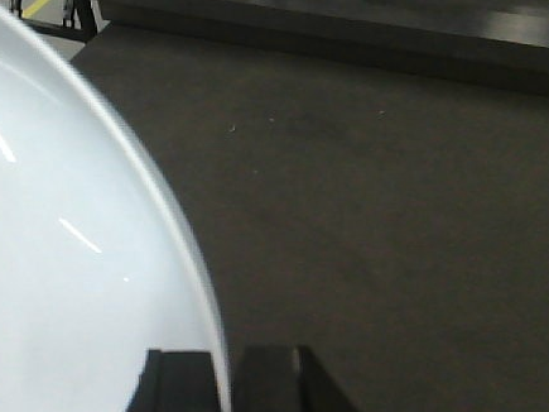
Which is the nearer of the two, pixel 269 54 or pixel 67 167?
pixel 67 167

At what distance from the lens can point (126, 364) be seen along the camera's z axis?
131mm

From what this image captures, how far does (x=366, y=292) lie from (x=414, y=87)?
38.8 centimetres

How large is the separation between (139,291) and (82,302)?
14mm

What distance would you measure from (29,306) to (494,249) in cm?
64.1

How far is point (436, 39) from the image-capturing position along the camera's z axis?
0.90 m

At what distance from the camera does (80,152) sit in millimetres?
132

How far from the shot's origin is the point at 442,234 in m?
0.72

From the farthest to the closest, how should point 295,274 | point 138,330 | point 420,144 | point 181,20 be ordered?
point 181,20, point 420,144, point 295,274, point 138,330

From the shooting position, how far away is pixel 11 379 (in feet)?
0.46

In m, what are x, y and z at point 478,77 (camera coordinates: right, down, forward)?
(0.286, -0.180, 0.916)

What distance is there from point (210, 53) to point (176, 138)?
0.736ft

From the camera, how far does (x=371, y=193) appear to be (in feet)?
2.55

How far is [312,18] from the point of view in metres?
0.95

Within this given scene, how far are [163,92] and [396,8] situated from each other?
1.220 feet

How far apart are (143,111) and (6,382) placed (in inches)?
31.87

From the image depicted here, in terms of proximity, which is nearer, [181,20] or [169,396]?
[169,396]

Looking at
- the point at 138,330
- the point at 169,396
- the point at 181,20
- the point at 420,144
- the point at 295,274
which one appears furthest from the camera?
the point at 181,20

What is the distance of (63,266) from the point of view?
13.5 centimetres

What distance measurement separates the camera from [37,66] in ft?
0.41

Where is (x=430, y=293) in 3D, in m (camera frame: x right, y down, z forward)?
(0.162, 0.091, 0.664)

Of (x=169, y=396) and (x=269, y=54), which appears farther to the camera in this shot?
(x=269, y=54)

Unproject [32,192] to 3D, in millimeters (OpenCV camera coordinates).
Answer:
(-54, -3, 135)
